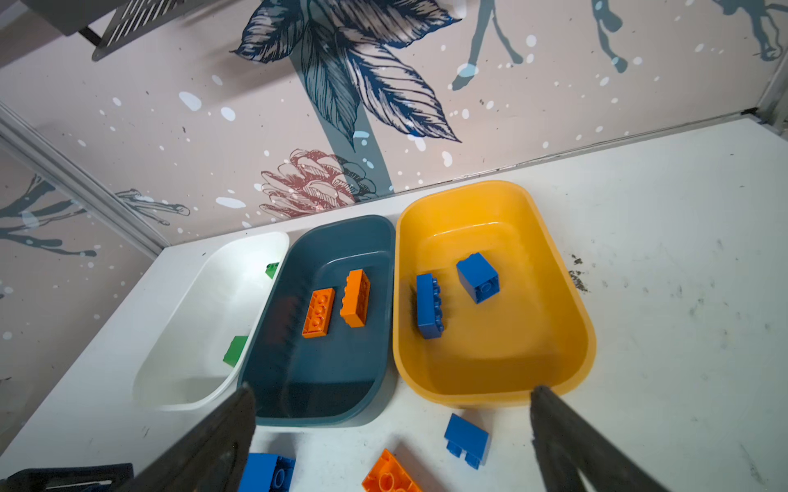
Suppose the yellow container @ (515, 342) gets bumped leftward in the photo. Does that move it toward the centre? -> yes
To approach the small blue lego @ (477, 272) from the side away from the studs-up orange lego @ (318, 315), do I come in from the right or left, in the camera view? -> right
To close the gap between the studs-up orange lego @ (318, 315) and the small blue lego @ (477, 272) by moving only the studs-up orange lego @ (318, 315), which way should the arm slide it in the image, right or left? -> right
